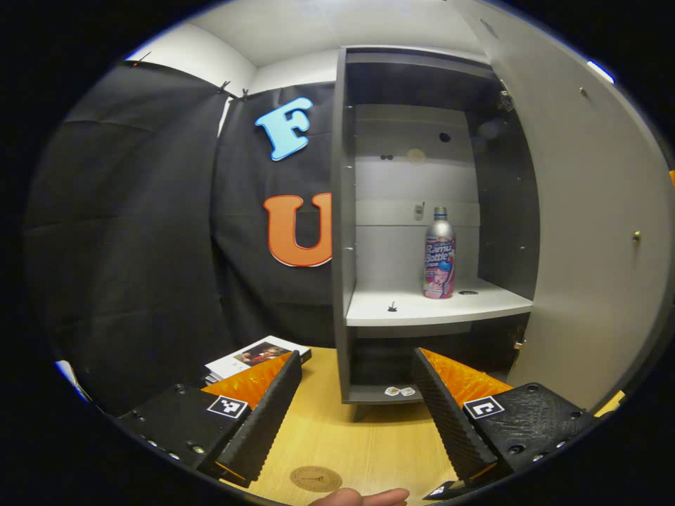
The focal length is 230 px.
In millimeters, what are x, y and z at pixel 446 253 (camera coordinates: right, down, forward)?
(204, 1, 385)

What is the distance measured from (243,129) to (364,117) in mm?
619

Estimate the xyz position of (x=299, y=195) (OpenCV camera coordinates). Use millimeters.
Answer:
(-142, -238, 797)

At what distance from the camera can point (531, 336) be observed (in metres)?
0.26

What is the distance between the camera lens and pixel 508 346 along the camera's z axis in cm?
32.9

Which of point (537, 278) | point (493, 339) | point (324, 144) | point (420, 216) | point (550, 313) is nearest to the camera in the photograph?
point (550, 313)

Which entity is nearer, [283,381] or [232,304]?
[283,381]

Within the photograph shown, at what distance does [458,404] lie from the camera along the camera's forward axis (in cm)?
6.7

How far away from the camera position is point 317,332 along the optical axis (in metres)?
0.78

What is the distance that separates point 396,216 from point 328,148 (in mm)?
460

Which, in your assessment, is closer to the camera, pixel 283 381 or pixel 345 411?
pixel 283 381

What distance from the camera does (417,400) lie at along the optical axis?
30.8 centimetres

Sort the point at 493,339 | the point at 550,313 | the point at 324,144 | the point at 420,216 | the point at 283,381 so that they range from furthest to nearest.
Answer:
1. the point at 324,144
2. the point at 420,216
3. the point at 493,339
4. the point at 550,313
5. the point at 283,381

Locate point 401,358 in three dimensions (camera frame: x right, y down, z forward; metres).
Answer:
(0.143, 0.282, 0.455)

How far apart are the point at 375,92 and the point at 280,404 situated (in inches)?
28.49

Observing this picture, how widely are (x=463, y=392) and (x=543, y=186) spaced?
0.40 m

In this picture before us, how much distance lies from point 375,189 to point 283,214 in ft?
1.24

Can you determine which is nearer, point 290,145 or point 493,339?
point 493,339

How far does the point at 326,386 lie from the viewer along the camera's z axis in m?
0.53

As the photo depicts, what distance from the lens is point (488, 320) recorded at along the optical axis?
44.0 cm

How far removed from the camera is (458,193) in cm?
53.9

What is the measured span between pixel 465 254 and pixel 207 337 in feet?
3.31

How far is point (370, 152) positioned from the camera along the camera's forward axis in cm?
56.4
